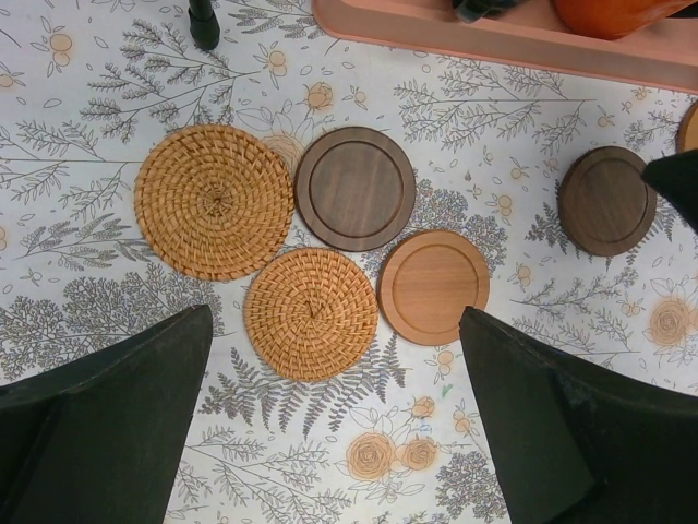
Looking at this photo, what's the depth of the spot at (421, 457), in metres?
0.347 metres
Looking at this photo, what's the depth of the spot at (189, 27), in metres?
0.286 metres
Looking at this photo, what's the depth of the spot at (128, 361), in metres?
0.094 metres
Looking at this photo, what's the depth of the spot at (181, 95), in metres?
0.289 metres
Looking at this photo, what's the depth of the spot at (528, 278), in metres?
0.349 metres
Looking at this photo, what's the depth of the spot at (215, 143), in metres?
0.292 metres
